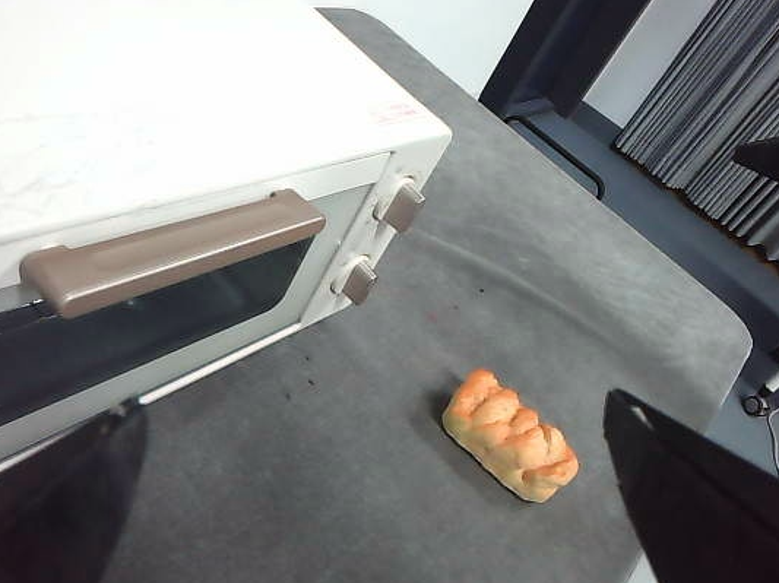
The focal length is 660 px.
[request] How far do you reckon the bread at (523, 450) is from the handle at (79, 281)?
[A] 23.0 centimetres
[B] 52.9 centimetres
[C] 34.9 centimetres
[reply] [C]
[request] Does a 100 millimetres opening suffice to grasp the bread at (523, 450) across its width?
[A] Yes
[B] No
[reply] [A]
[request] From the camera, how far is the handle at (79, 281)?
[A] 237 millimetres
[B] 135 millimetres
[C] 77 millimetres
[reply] [A]
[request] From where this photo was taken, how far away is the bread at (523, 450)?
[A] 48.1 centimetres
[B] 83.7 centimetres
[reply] [A]
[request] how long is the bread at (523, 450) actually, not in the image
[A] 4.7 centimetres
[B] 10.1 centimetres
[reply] [B]
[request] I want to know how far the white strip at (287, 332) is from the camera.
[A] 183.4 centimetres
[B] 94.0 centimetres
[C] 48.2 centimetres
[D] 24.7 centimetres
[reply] [C]
